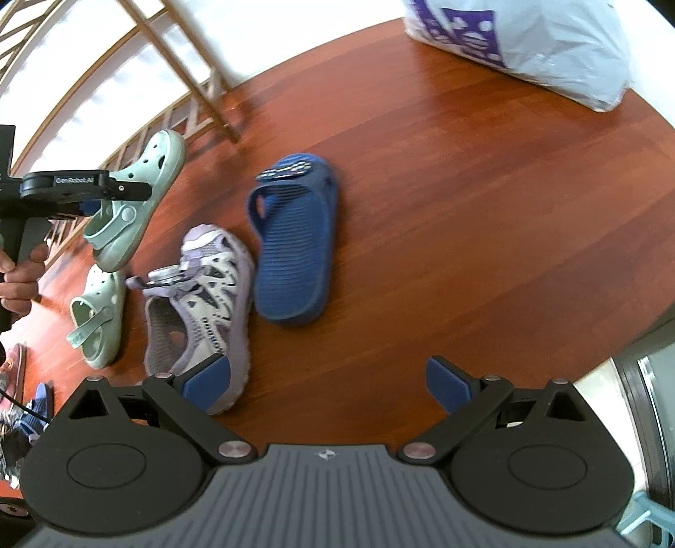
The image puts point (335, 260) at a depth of 28.5 centimeters.
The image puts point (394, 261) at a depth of 26.4 centimeters.
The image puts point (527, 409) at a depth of 7.3 centimeters.
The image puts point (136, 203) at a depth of 26.3 centimeters.
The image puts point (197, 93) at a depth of 35.3 centimeters.
